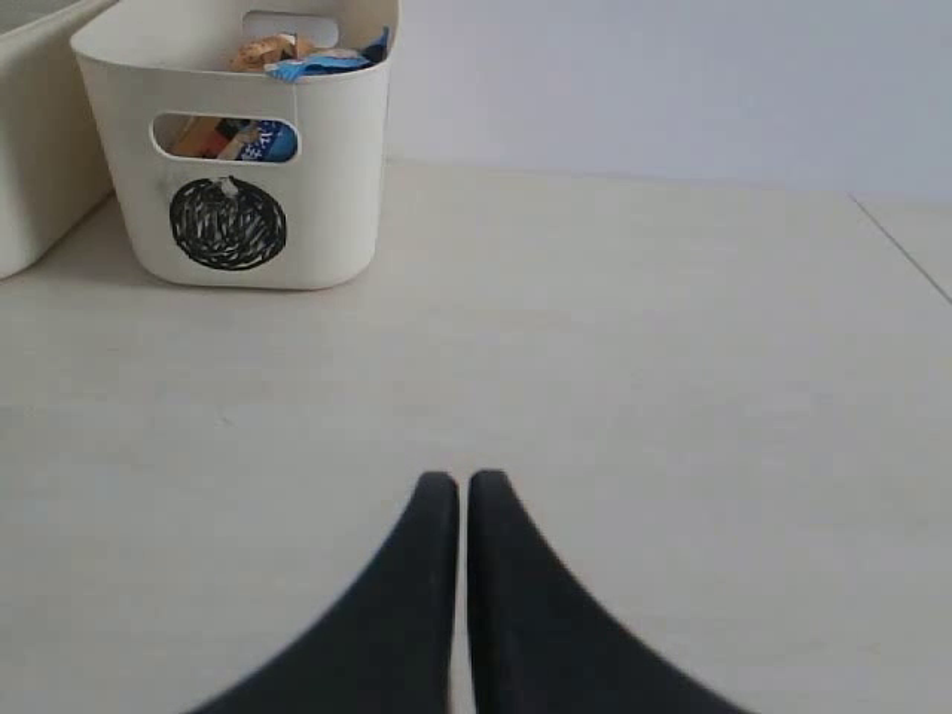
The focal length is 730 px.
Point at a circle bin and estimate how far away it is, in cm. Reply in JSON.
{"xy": [302, 216], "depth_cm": 43.8}
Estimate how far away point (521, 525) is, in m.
0.096
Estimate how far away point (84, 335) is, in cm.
42.5
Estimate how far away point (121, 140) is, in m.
0.409
